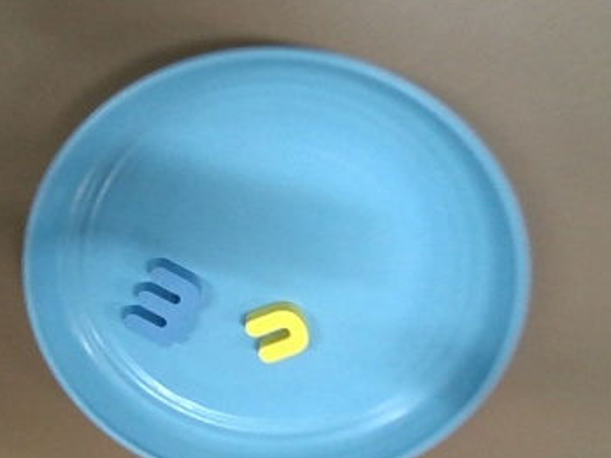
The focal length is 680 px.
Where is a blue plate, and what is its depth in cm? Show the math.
Location: (278, 251)
Edges: (23, 269), (529, 269)
Size in pixels = 529 - 23 = 506 px
Real size: about 19.6 cm
Distance from the camera = focal length * real size / size in pixels = 680 * 19.6 / 506 = 26.3 cm
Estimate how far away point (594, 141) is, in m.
0.256
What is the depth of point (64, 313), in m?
0.286
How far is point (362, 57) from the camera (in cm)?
24.9
